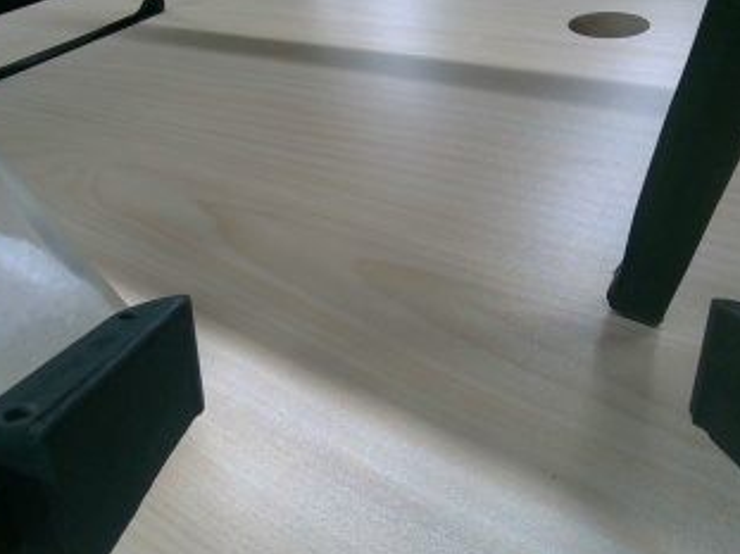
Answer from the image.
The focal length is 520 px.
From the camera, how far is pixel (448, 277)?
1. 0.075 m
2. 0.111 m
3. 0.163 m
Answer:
3.
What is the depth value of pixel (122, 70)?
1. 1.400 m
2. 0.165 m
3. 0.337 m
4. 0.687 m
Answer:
3.
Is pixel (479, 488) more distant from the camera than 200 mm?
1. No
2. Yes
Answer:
1.
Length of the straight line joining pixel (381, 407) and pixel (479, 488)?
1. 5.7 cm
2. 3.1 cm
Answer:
2.
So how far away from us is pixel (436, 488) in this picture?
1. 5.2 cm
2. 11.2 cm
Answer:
2.
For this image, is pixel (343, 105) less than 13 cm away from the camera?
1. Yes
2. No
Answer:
2.
